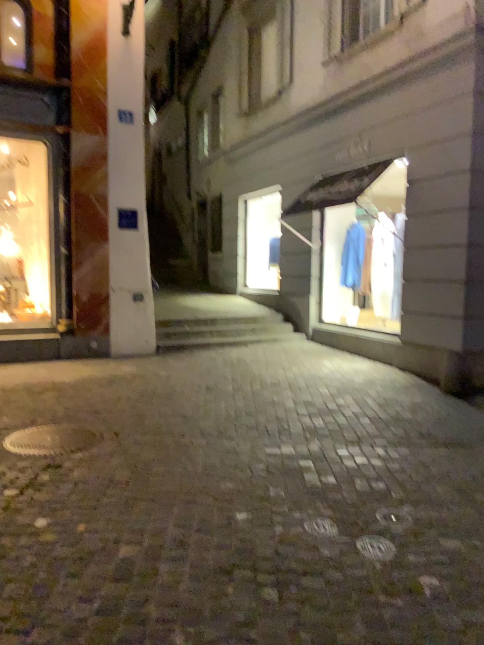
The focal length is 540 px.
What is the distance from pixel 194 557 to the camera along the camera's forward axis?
2379mm

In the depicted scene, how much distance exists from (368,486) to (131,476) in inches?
55.5

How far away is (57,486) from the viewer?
307 centimetres

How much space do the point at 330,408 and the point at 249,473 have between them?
1716 millimetres

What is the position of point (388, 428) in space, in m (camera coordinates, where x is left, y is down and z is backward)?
(-1.18, 0.90, -4.28)

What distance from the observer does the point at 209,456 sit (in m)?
3.58

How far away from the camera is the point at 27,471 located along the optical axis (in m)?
3.29

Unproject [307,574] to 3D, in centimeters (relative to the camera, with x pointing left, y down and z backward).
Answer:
(-28, 110, -226)

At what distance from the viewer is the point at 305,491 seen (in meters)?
3.06

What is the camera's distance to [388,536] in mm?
2568

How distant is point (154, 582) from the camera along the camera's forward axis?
2.19 meters

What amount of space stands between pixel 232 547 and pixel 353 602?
61 centimetres

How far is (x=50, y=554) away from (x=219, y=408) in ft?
8.11

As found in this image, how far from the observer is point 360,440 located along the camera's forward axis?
3955 millimetres

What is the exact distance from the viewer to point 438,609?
6.71ft

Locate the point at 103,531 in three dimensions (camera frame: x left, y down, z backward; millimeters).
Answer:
(660, 1038, -2570)
